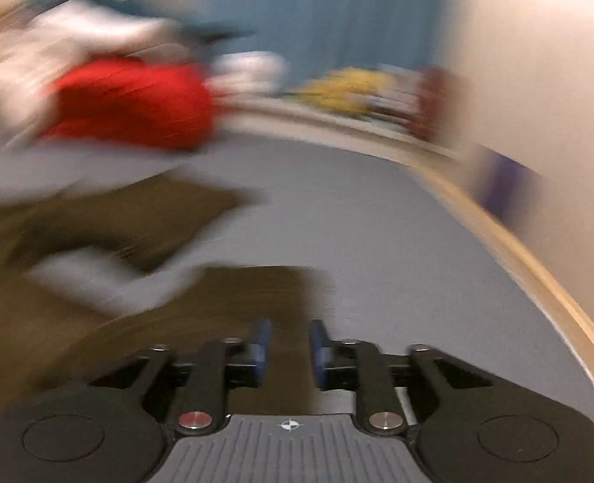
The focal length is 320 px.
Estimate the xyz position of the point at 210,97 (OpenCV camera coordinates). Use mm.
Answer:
(-282, -474, 969)

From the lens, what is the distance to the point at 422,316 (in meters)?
0.446

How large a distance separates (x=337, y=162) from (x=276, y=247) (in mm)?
705

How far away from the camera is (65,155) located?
73.6cm

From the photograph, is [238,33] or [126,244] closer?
[126,244]

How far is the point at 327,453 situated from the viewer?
4.8 centimetres

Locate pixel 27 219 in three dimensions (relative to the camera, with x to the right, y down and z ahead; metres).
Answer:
(-0.452, -0.041, 0.405)

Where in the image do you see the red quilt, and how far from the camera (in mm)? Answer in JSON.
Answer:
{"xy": [129, 103], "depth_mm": 808}

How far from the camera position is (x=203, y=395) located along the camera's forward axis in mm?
65

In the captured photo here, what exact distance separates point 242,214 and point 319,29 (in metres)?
1.699

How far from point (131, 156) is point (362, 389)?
92.5 centimetres

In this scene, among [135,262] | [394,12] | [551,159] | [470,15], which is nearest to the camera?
[135,262]

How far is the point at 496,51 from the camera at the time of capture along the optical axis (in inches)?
44.09

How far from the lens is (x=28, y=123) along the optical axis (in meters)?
0.780

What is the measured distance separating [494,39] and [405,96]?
576 millimetres

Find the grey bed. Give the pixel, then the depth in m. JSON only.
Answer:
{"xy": [402, 242], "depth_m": 0.666}

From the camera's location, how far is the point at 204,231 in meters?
0.530

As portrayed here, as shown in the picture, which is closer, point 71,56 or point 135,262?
point 135,262

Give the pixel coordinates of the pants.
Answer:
[250,297]

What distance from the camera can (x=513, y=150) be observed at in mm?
1160
